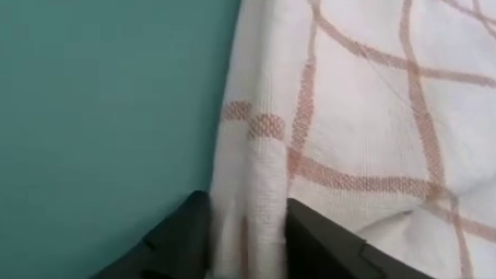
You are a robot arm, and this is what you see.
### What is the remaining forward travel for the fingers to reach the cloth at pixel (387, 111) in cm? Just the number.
4.3

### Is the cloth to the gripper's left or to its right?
right

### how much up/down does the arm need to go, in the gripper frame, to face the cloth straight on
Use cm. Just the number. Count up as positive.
+2.2

